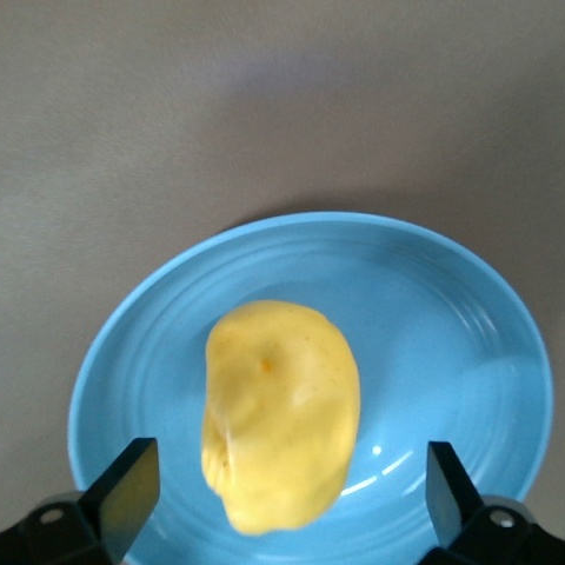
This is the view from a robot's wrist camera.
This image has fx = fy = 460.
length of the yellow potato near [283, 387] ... 0.084 m.
